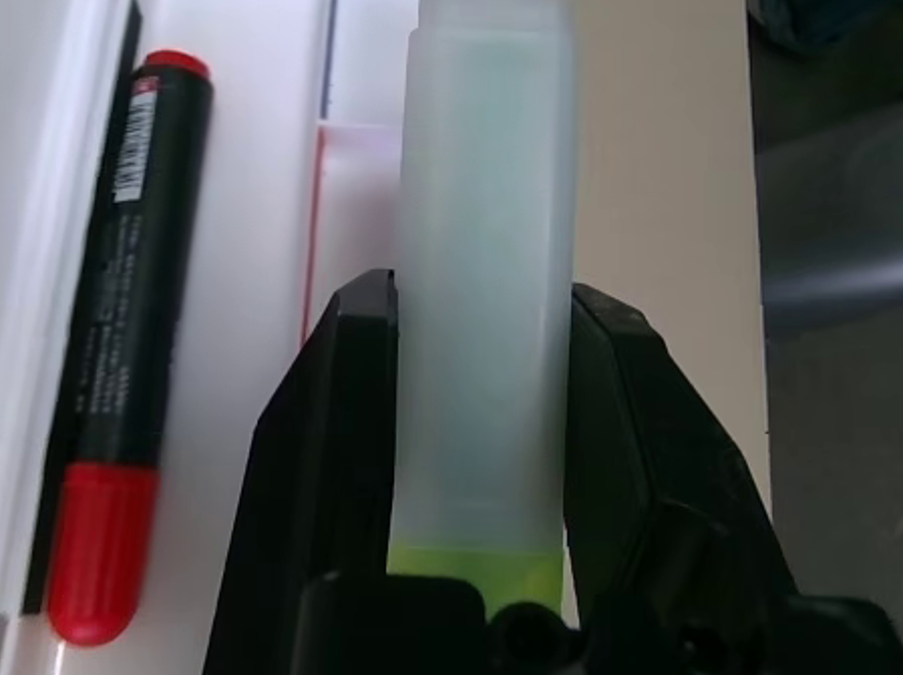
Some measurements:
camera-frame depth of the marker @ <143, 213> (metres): 0.171
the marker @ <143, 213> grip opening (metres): 0.021
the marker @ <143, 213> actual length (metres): 0.126
